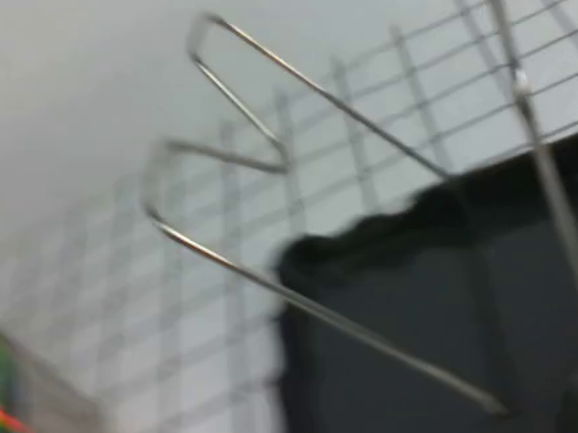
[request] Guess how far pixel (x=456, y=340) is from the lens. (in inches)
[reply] 14.2in
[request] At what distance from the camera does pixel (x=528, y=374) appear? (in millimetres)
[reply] 331mm
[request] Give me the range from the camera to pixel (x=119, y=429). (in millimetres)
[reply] 429mm
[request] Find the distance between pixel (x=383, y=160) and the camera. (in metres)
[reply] 0.482m
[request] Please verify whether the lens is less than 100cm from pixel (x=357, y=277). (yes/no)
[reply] yes
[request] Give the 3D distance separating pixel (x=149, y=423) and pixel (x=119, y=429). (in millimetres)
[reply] 18mm
